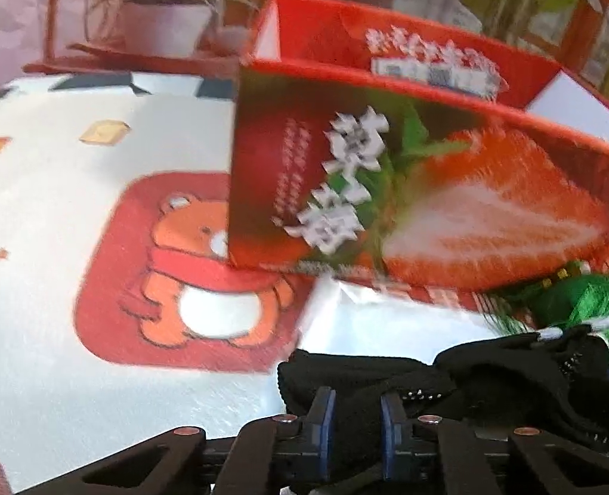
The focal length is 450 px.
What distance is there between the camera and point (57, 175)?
12.82 inches

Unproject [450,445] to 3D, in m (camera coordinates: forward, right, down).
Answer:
(0.081, 0.030, 0.041)

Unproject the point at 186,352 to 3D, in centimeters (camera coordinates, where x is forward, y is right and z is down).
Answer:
(22.1, -6.3, 5.3)

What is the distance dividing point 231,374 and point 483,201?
0.164 m

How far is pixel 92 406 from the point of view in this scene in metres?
0.188

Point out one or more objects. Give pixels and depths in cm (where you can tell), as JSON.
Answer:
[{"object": "black sock", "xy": [398, 385]}, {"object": "cartoon tablecloth", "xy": [34, 223], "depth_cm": 27.9}]

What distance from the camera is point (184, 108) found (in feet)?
1.418

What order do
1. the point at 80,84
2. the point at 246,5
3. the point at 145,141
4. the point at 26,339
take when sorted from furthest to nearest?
the point at 246,5, the point at 80,84, the point at 145,141, the point at 26,339

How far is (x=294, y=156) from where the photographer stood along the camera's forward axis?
21.7cm

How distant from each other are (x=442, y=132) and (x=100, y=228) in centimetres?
22.7

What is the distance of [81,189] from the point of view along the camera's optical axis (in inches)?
12.37

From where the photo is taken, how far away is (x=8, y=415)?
0.172m

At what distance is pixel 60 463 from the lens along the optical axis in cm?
16.2

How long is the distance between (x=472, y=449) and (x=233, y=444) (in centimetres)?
5.0

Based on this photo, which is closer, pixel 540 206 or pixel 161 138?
pixel 540 206

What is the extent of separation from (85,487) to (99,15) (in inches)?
27.81

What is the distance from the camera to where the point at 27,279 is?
241 mm
